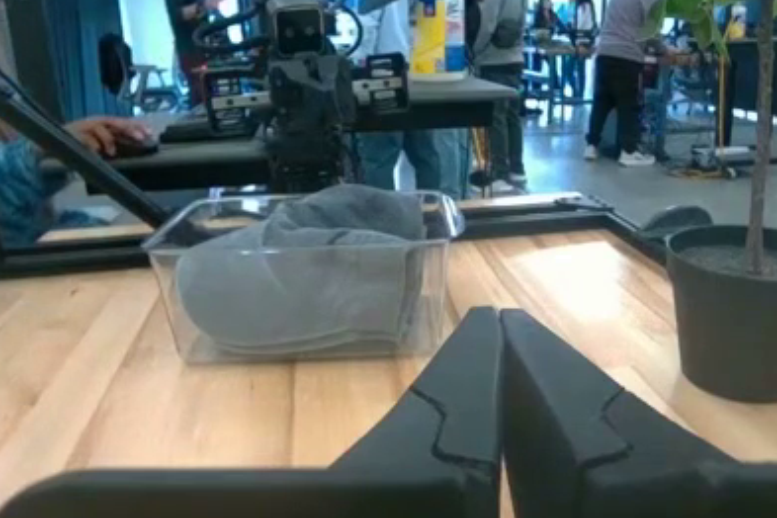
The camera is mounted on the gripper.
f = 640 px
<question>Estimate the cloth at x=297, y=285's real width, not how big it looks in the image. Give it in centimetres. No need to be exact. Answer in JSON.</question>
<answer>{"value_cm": 13}</answer>
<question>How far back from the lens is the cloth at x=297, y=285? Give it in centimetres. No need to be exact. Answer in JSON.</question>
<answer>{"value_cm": 48}</answer>
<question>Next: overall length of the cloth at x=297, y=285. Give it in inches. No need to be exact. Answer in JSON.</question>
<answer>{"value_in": 7}</answer>
